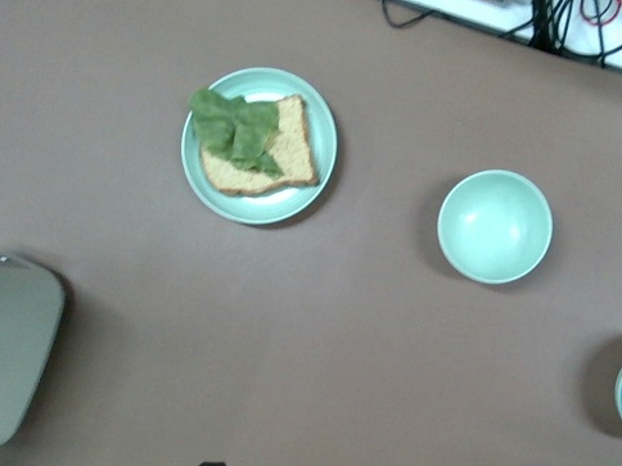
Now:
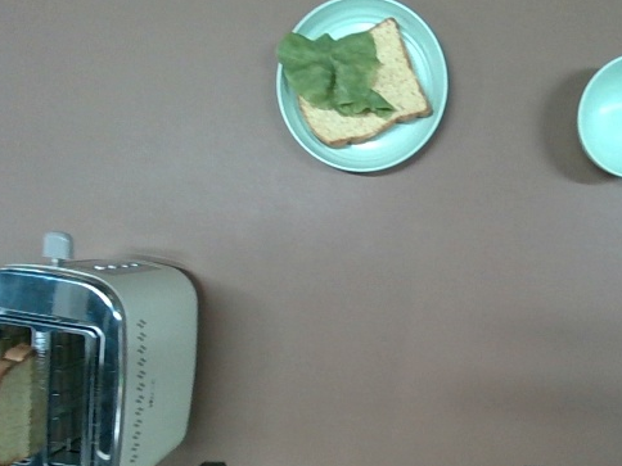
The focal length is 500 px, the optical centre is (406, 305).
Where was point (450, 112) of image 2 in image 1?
[336, 187]
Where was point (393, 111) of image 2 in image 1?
[282, 174]
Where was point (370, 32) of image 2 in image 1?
[277, 103]
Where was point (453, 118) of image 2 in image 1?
[338, 193]
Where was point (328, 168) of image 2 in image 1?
[213, 212]
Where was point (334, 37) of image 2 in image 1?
[247, 100]
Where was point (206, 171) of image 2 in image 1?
[105, 190]
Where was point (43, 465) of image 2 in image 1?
out of view
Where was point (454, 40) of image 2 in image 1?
[353, 126]
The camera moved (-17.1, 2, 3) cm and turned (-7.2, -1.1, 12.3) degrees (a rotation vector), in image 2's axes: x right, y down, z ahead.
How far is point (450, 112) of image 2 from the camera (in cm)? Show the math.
Same point in image 1: (336, 187)
Lens distortion: small
Without the rotation = (336, 187) rotated by (7.2, 1.1, -12.3) degrees = (312, 137)
Disparity in x = 312 − 450 = -138 px
Pixels from centre = 312 − 406 = -94 px
Depth = (focal length × move right − pixels from centre × move ahead) ÷ disparity = (500 × (-17.1) − (-94) × 3) ÷ (-138) = (-8550 − (-282)) ÷ (-138) = -8268 ÷ (-138) = 59.9 cm
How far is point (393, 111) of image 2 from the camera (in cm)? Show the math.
Same point in image 1: (282, 174)
Lens distortion: small
Without the rotation = (282, 174) rotated by (7.2, 1.1, -12.3) degrees = (255, 136)
Disparity in x = 255 − 393 = -138 px
Pixels from centre = 255 − 406 = -151 px
Depth = (focal length × move right − pixels from centre × move ahead) ÷ disparity = (500 × (-17.1) − (-151) × 3) ÷ (-138) = (-8550 − (-453)) ÷ (-138) = -8097 ÷ (-138) = 58.7 cm
